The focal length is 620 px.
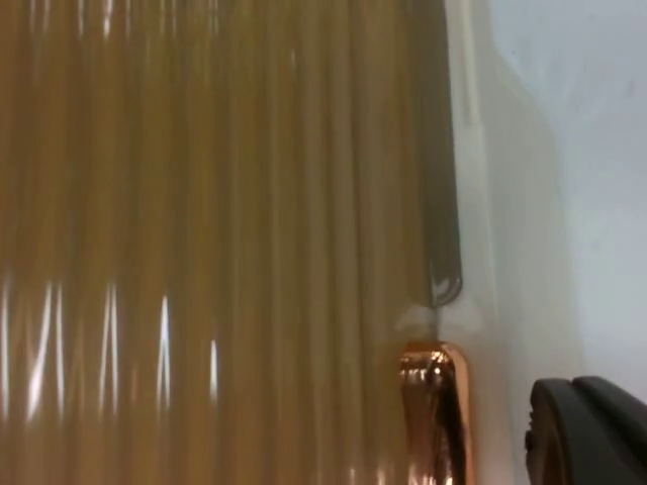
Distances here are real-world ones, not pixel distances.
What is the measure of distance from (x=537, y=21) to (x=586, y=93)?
44 mm

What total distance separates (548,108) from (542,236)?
5.9 cm

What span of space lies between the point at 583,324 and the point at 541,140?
0.081 meters

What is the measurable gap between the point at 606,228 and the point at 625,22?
0.087 m

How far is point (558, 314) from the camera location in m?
0.257

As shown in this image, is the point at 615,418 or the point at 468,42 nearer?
the point at 615,418

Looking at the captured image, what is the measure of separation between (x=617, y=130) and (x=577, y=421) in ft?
0.558

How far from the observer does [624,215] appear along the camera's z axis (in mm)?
251

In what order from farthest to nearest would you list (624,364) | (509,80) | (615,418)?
(509,80), (624,364), (615,418)

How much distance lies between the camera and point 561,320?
25.7cm

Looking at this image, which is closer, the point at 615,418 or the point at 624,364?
the point at 615,418

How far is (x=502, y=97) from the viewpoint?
0.288 meters

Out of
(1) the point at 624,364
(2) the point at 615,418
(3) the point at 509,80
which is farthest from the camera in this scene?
(3) the point at 509,80

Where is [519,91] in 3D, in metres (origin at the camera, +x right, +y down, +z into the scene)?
(0.087, -0.074, 0.284)

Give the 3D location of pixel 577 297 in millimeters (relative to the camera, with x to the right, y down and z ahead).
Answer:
(103, 18, 257)

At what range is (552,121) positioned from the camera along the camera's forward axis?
27.3 centimetres

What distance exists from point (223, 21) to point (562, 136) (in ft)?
0.496

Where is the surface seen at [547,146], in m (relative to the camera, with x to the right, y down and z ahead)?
(0.095, -0.047, 0.271)

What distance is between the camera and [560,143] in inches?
10.64

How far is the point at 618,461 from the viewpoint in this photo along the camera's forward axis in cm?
11.0

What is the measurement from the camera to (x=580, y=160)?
26.4cm

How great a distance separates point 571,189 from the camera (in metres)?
0.265
